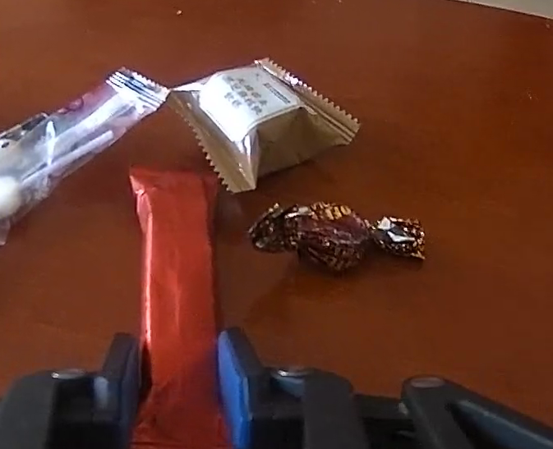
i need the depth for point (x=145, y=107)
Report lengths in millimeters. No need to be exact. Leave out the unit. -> 231
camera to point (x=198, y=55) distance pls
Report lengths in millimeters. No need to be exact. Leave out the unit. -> 306
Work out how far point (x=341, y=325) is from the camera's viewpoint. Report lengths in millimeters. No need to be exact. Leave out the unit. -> 193
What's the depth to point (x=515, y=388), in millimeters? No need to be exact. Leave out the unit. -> 179
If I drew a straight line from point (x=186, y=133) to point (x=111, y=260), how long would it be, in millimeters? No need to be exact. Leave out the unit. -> 76
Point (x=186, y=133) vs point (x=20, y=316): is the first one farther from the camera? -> Yes
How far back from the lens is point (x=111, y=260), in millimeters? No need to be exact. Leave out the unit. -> 204
